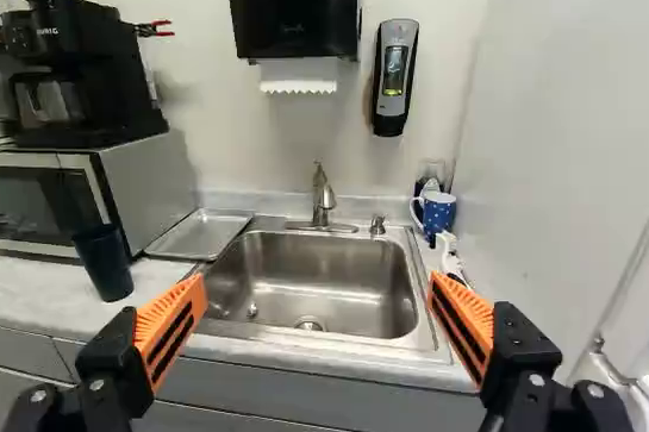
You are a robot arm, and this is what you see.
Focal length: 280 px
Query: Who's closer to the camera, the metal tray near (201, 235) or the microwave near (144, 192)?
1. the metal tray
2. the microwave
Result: 2
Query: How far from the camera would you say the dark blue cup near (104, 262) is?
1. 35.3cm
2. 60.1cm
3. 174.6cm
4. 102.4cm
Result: 2
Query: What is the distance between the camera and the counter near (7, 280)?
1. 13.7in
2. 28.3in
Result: 2
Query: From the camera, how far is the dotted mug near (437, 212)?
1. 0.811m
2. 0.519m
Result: 1
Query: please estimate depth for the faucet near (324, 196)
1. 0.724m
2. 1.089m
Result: 1
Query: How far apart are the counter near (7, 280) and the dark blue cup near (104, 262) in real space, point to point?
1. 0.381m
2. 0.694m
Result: 1
